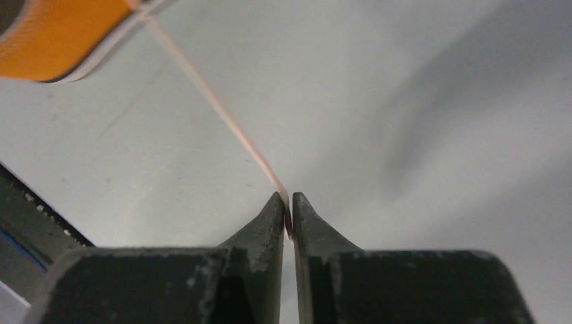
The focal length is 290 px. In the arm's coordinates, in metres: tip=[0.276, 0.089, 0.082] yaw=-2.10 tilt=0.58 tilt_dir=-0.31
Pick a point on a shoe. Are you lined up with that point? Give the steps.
Shoe: at (60, 34)
Going straight down, the gripper lands at: (302, 154)
Offset right in the image ≈ -0.139 m
Offset up in the image ≈ 0.085 m
Image right, in the arm's axes = (cos(yaw), sin(yaw)) = (cos(-2.10), sin(-2.10)) = (-0.505, -0.863)
Image up, in the arm's axes = (-sin(yaw), cos(yaw)) = (0.863, -0.505)
Move = offset right * image right + offset up * image up = -0.139 * (-0.505, -0.863) + 0.085 * (0.863, -0.505) = (0.144, 0.077) m
New position = tip + move = (0.276, 0.089) + (0.144, 0.077) = (0.420, 0.166) m
Distance to move = sqrt(0.144^2 + 0.077^2) = 0.163 m
Lined up (within 0.02 m)? 0.163 >= 0.02, so no
